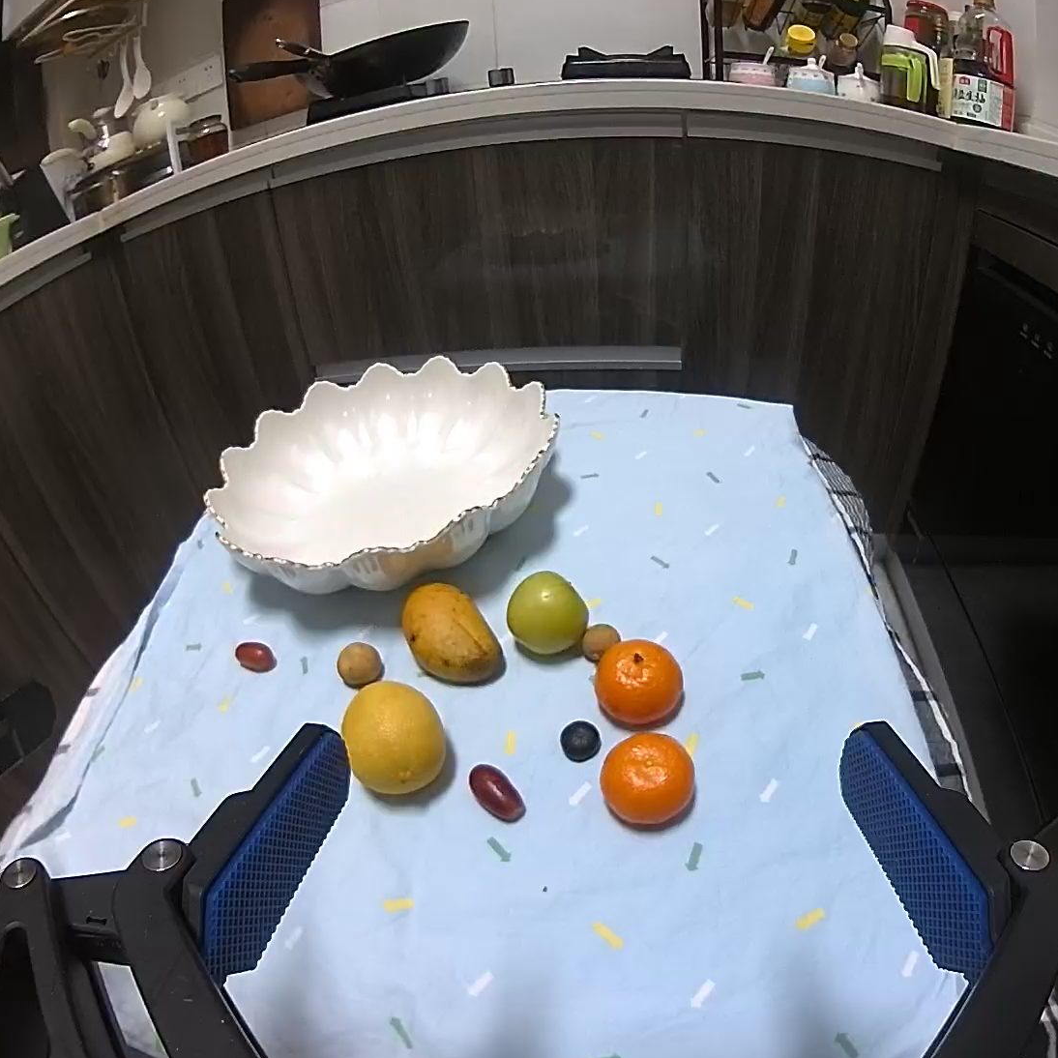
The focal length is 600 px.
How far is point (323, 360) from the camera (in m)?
0.85
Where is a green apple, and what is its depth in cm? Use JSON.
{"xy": [544, 613], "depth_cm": 33.5}
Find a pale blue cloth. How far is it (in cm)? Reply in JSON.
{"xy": [765, 993], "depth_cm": 19.9}
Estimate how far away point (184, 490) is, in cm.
100.6
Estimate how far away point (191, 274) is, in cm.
73.0
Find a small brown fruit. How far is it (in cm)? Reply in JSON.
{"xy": [356, 661], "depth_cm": 33.4}
